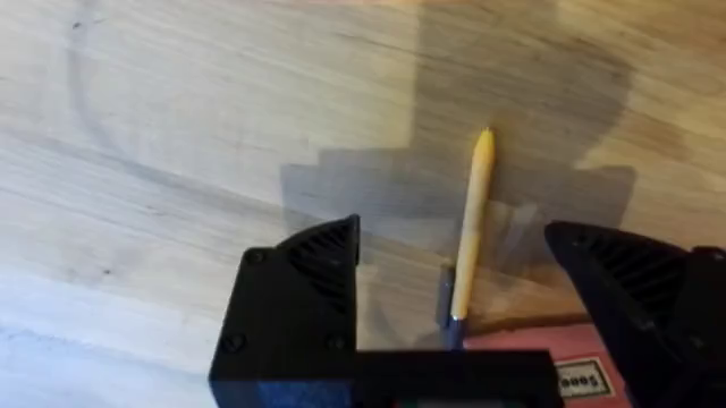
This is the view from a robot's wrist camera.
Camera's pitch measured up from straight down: 22°
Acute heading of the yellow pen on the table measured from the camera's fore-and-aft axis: 2°
